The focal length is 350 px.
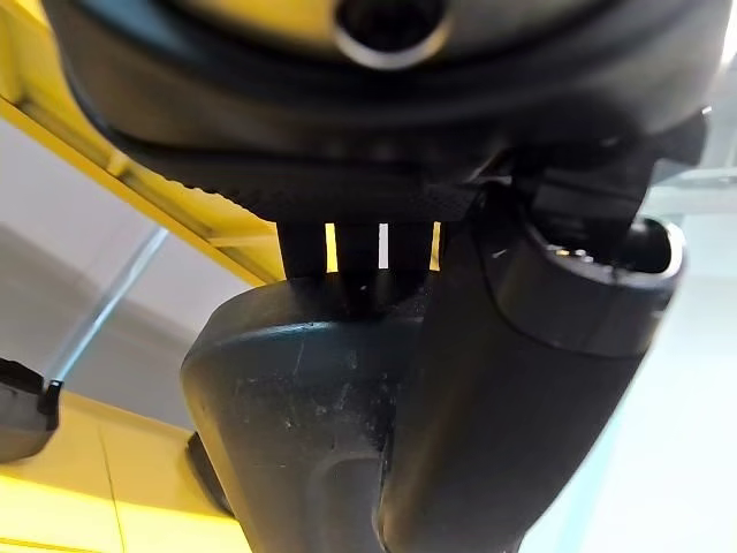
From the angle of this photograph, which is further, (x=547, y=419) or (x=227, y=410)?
(x=227, y=410)

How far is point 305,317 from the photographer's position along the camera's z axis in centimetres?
9.3

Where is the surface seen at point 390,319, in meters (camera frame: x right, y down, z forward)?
(0.002, 0.007, 0.089)

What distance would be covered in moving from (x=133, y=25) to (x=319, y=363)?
7.3 cm

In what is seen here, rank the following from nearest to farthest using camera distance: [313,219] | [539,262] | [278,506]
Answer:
[539,262] → [313,219] → [278,506]

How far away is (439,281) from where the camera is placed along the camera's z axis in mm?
69

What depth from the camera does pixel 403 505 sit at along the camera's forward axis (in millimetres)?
90

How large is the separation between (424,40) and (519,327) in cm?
4.7

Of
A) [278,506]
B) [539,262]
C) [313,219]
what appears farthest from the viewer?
[278,506]

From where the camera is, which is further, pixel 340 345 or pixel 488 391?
pixel 340 345

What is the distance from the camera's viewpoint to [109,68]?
0.162 ft

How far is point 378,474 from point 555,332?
0.07 metres

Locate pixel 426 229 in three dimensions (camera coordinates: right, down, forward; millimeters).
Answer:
(12, -17, 96)

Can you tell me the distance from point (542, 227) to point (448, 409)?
0.134 ft

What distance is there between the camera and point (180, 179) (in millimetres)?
63

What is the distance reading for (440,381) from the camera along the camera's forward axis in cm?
7.5

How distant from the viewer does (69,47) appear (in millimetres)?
49

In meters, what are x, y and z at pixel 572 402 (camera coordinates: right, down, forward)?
(0.037, 0.022, 0.068)

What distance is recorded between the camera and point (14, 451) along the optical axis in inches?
13.14

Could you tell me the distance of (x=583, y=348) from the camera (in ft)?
0.21

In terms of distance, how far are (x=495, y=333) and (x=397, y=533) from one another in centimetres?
7.0

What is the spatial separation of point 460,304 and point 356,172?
31 mm

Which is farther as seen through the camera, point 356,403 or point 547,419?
point 356,403
